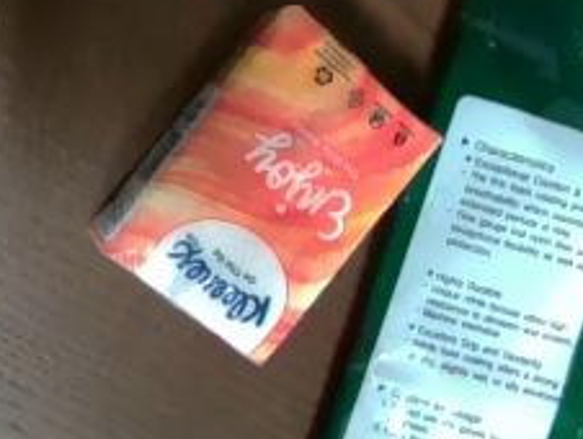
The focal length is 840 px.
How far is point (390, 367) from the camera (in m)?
0.224
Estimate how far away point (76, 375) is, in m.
0.230
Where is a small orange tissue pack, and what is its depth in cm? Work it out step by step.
Position in the image: (238, 218)
Endpoints: (170, 301), (365, 67)
Apparent size = √((365 − 170)² + (301 − 67)²) = 305 px
Actual size ≈ 7.4 cm
Depth = focal length × actual size ÷ apparent size = 840 × 7.4 ÷ 305 = 20.4 cm
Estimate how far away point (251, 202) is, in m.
0.202
